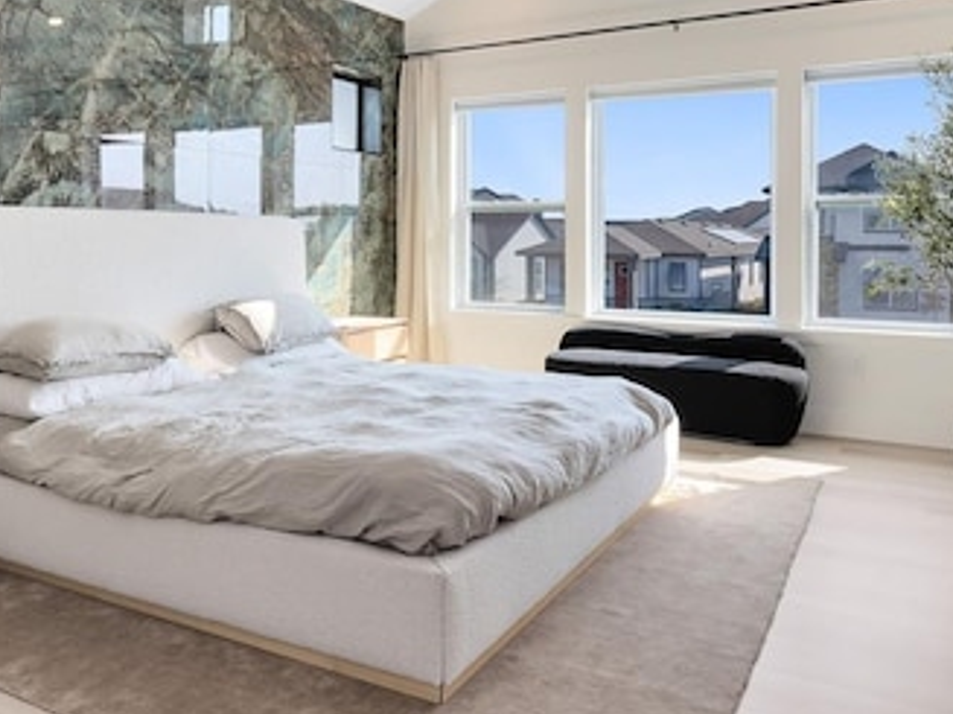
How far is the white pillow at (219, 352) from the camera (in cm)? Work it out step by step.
Edge pixels: (177, 351), (261, 356)
Physical size ≈ 41.1 cm
Apparent size = √((261 − 177)² + (356 − 351)²) = 84 px
Focal length ≈ 860 px
Distance = focal length × physical size ÷ apparent size = 860 × 41.1 ÷ 84 = 420.8 cm
